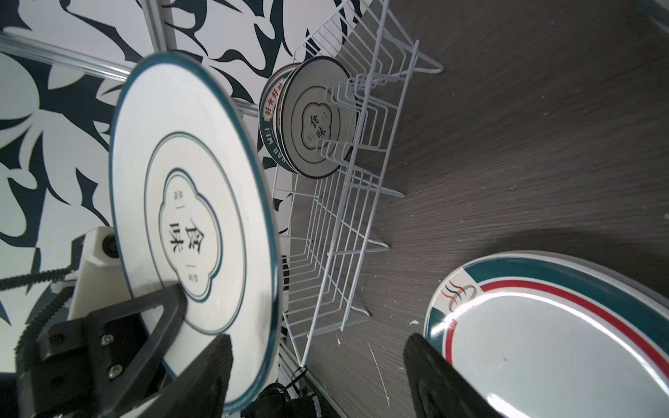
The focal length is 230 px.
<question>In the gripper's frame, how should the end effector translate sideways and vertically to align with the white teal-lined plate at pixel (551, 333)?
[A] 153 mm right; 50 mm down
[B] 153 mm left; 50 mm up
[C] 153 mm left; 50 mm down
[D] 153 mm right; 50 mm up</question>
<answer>A</answer>
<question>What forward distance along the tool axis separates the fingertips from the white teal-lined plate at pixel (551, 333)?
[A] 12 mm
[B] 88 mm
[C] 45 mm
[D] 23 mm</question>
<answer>C</answer>
